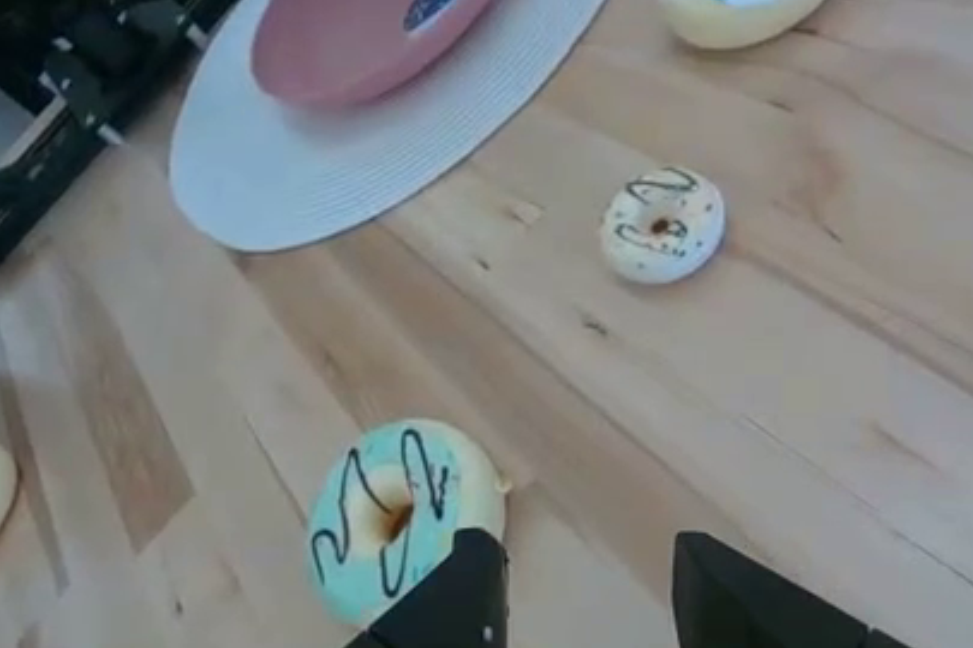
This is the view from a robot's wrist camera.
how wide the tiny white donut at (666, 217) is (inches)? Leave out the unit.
1.9
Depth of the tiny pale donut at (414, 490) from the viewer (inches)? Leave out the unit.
11.3
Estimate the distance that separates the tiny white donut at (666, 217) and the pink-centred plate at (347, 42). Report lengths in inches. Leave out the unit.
12.0
